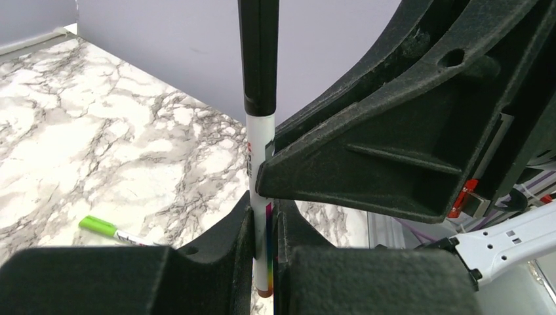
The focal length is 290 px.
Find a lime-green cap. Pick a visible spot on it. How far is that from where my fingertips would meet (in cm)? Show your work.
Where the fingertips would meet: pixel (266, 196), depth ≈ 14.9 cm
Lime-green cap: pixel (91, 223), depth ≈ 33.8 cm
Ahead = object depth - fingertip depth = 33.8 - 14.9 = 18.9 cm
Right of the fingertips ≈ -22.0 cm
Down from the fingertips ≈ 5.6 cm
Straight-line distance = √(ahead² + right² + down²) = √(18.9² + (-22.0)² + 5.6²) = 29.5 cm
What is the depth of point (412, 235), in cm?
62.9
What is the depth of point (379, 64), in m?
0.119
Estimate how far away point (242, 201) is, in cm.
12.2
